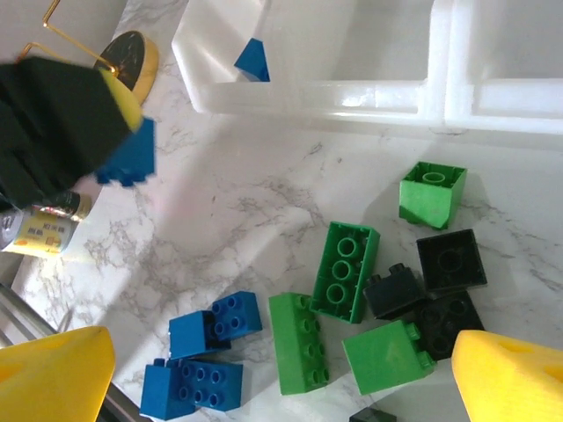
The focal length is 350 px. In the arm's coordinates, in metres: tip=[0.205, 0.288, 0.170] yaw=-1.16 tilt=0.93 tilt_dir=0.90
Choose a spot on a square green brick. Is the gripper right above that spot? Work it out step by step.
Square green brick: at (431, 191)
Where the gripper would land: (403, 345)
Gap right in the picture ~ 0.027 m
Gap up in the picture ~ 0.087 m
Picture right, in the arm's axes = (cos(yaw), sin(yaw)) = (cos(-1.16), sin(-1.16)) = (0.399, -0.917)
Picture up, in the arm's axes = (-sin(yaw), cos(yaw)) = (0.917, 0.399)
Move = gap right * picture right + gap up * picture up = 0.027 * (0.399, -0.917) + 0.087 * (0.917, 0.399) = (0.091, 0.010) m
Target = tip + move = (0.205, 0.288) + (0.091, 0.010) = (0.296, 0.298) m
Length of the move = sqrt(0.091**2 + 0.010**2) = 0.092 m
Lined up (within 0.02 m)? 0.092 >= 0.02, so no
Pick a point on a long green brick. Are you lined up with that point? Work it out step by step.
Long green brick: at (347, 265)
Where the gripper would land: (403, 345)
Gap right in the picture ~ -0.037 m
Gap up in the picture ~ 0.051 m
Picture right, in the arm's axes = (cos(yaw), sin(yaw)) = (cos(-1.16), sin(-1.16)) = (0.399, -0.917)
Picture up, in the arm's axes = (-sin(yaw), cos(yaw)) = (0.917, 0.399)
Move = gap right * picture right + gap up * picture up = -0.037 * (0.399, -0.917) + 0.051 * (0.917, 0.399) = (0.032, 0.054) m
Target = tip + move = (0.205, 0.288) + (0.032, 0.054) = (0.237, 0.342) m
Length of the move = sqrt(0.032**2 + 0.054**2) = 0.063 m
Lined up (within 0.02 m)? 0.063 >= 0.02, so no
